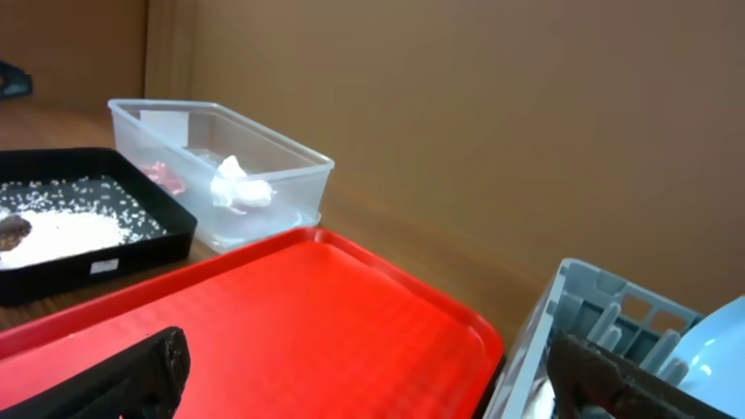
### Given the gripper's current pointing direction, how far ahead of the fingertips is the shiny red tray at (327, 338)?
0.212 m.

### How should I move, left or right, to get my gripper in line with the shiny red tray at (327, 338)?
Left.

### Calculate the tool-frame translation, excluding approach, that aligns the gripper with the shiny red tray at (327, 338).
0.042 m to the left, then 0.199 m down.

